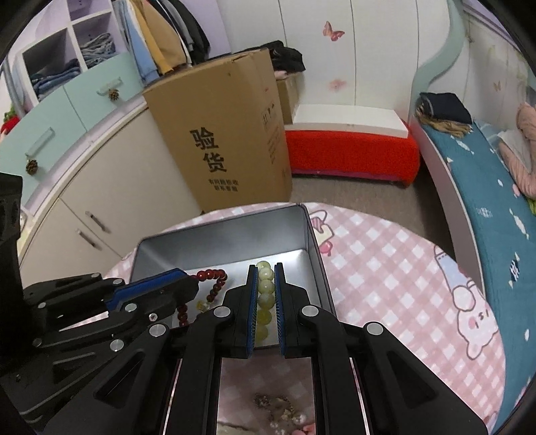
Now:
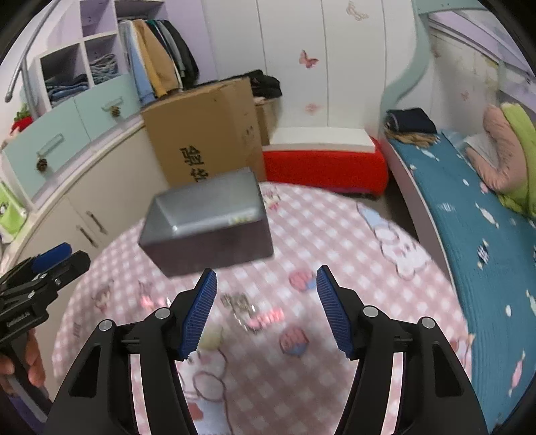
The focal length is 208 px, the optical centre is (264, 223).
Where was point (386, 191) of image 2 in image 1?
[415, 179]
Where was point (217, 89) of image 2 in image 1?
[231, 62]
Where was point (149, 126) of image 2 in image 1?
[153, 108]
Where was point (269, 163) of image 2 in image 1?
[292, 144]
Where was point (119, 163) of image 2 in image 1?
[119, 153]
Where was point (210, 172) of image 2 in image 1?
[226, 157]
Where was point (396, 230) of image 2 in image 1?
[474, 290]
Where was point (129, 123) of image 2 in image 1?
[130, 106]
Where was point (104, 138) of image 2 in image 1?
[102, 125]
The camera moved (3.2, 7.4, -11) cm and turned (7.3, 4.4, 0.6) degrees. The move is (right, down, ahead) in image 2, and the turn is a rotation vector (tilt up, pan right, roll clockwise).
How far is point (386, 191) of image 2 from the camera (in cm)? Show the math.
Match in image 1: (415, 179)
Lens distortion: too large to triangulate
Estimated depth ~ 132.0 cm
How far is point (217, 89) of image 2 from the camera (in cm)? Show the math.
Match in image 1: (231, 62)
Lens distortion: too large to triangulate
Estimated depth ~ 61.5 cm
